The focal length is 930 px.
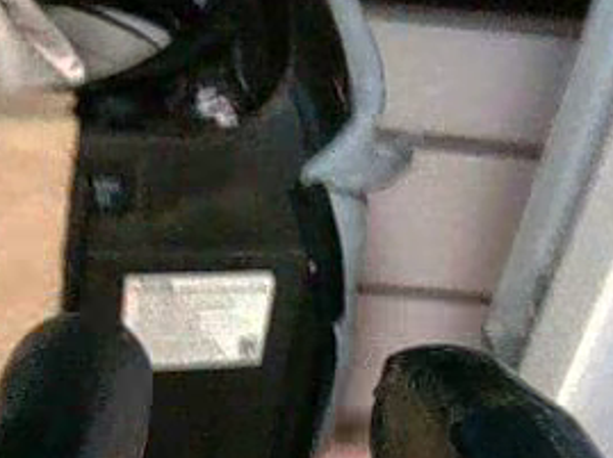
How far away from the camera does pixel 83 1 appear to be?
28.13 inches

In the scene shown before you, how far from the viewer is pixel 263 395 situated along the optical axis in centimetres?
41.3

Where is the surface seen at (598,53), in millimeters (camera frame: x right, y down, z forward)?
(95, -57, 322)

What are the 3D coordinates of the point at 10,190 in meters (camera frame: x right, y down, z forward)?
(-0.115, -0.015, 0.346)

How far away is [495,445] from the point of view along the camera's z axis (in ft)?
0.249

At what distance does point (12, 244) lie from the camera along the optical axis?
35.3 centimetres

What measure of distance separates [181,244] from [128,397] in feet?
0.960

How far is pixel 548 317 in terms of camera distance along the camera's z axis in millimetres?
332

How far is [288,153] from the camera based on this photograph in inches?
14.87

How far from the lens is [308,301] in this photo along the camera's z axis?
0.398 metres

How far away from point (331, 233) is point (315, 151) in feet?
0.115

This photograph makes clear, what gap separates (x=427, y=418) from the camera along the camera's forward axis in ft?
0.289

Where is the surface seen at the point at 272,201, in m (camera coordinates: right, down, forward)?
(-0.015, -0.011, 0.378)

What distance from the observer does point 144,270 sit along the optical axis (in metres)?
0.371
